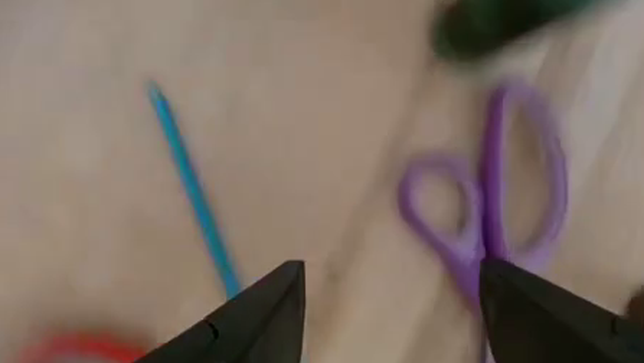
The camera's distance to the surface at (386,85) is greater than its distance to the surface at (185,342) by 12.8 centimetres.
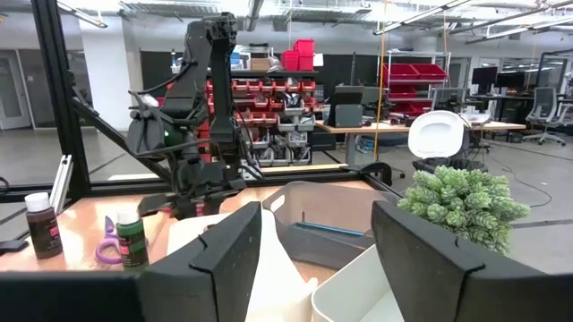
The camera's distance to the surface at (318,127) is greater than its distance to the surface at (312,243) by 198.1 centimetres.
